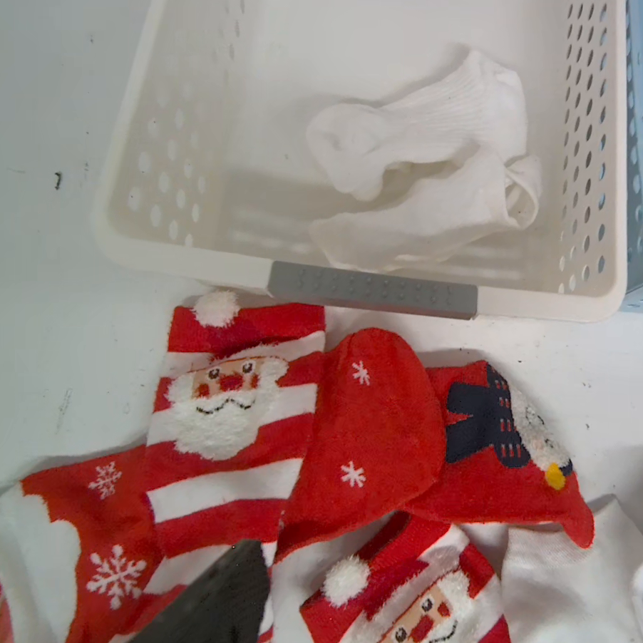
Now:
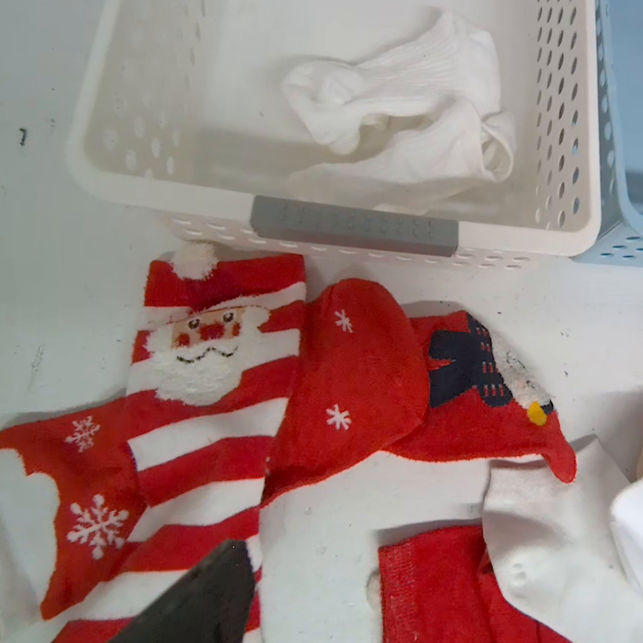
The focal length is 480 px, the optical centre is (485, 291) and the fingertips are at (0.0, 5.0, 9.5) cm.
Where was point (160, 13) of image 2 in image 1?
[186, 67]
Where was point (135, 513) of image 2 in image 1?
[152, 564]
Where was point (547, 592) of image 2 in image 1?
out of view
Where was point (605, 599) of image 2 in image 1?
out of view
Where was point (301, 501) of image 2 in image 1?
[315, 558]
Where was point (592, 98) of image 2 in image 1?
[621, 150]
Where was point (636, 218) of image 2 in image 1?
out of view
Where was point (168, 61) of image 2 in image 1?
[194, 112]
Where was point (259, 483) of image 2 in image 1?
[272, 541]
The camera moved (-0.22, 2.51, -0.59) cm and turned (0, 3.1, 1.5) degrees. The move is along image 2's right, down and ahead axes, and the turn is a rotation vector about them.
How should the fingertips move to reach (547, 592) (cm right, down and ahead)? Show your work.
Match in image 1: out of view, so can't triangulate
Depth by eye ≈ 22.9 cm
Right of the camera ≈ 3.0 cm
Down from the camera ≈ 13.5 cm
Offset = (right, down, depth) - fingertips = (3.0, 13.5, 22.9) - (0.0, 5.0, 9.5) = (3.0, 8.5, 13.4) cm
If I closed now, would that point be between the fingertips? no
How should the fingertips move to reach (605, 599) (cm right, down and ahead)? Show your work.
Match in image 1: out of view, so can't triangulate
Depth by eye ≈ 23.8 cm
Right of the camera ≈ 6.0 cm
Down from the camera ≈ 14.3 cm
Offset = (right, down, depth) - fingertips = (6.0, 14.3, 23.8) - (0.0, 5.0, 9.5) = (6.0, 9.3, 14.3) cm
If I closed now, would that point be between the fingertips? no
